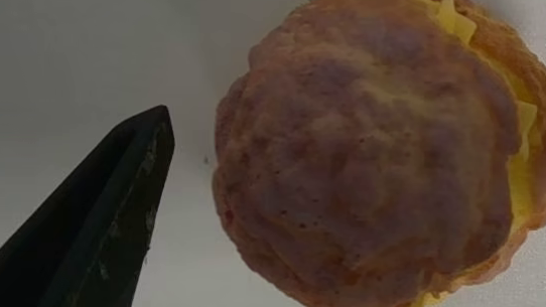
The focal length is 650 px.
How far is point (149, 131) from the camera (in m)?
0.111
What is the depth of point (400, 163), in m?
0.114
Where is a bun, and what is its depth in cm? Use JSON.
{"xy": [391, 150], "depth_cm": 11.3}
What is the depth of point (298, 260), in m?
0.123
